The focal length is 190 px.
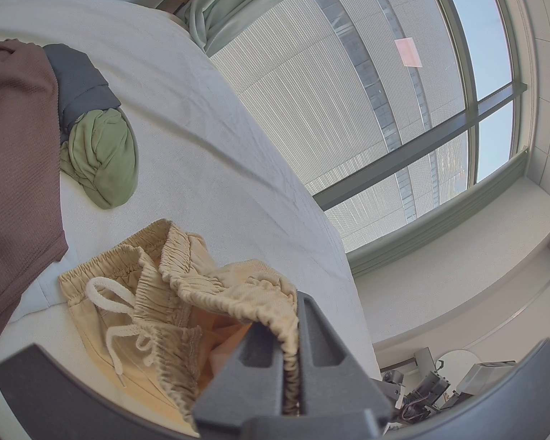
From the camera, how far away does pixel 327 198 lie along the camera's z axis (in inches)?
57.99

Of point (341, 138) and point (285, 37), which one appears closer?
point (285, 37)

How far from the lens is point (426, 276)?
158.3cm

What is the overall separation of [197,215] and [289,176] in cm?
78.7

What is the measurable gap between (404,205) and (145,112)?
1970 mm

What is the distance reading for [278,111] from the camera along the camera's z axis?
3.564ft

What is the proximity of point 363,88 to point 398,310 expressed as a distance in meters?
2.038

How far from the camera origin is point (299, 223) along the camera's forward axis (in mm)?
782

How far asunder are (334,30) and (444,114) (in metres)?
1.145

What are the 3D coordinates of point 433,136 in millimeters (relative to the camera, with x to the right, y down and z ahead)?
(1275, -644, 1097)

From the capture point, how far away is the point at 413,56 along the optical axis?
762 mm

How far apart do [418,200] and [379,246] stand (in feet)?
1.988

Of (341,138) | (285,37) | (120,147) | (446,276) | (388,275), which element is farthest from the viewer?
(388,275)

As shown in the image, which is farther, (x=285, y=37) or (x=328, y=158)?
(x=328, y=158)

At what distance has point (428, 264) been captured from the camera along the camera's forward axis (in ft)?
5.337

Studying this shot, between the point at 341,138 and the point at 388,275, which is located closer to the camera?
the point at 341,138

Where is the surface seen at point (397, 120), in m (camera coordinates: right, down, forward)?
(0.915, -0.725, 1.104)

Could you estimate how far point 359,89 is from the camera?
38.27 inches

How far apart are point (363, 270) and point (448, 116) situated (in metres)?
1.744

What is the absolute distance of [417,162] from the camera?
1251 mm

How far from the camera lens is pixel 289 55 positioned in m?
0.837

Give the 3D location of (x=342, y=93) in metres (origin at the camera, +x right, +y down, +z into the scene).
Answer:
(0.438, -0.815, 0.997)

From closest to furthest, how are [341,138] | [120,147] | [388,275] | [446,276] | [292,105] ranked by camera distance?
[120,147] < [292,105] < [341,138] < [446,276] < [388,275]
